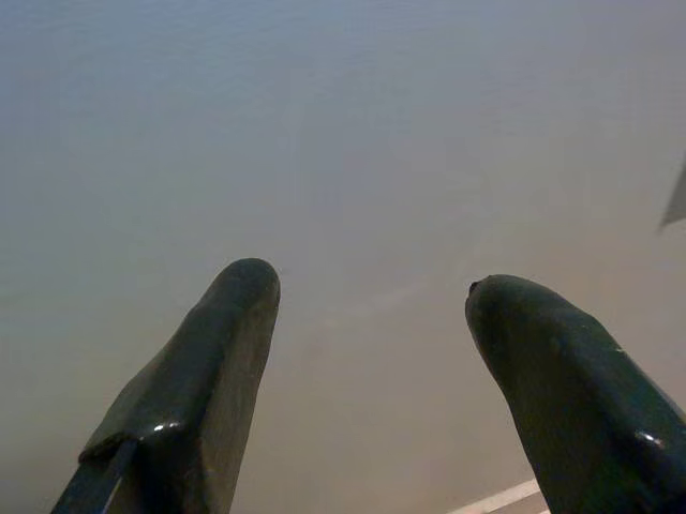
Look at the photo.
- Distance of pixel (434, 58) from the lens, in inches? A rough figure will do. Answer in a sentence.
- The camera is separated from pixel (434, 58) by 10 in.
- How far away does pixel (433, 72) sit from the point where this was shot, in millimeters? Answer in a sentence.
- In camera coordinates, pixel (433, 72) has a depth of 261 mm.
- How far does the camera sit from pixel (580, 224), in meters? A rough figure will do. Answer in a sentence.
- Measured from the camera, pixel (580, 224) is 0.38 m away.
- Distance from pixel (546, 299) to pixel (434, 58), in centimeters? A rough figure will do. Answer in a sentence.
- In the real scene, pixel (434, 58) and pixel (546, 299) are separated by 22 cm, point to point.
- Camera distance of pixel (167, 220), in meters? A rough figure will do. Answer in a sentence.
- From the lens, pixel (167, 220) is about 0.26 m away.
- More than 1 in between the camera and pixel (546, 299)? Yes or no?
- Yes
